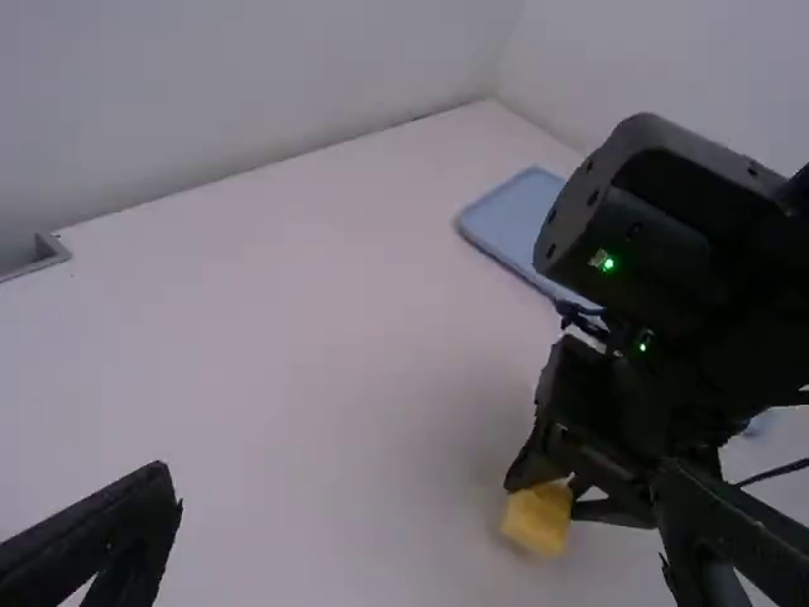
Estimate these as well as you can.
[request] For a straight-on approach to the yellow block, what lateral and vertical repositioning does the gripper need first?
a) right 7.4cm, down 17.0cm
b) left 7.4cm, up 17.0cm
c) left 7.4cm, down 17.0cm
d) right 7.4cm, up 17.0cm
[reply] a
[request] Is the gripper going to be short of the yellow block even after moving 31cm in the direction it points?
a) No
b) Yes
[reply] a
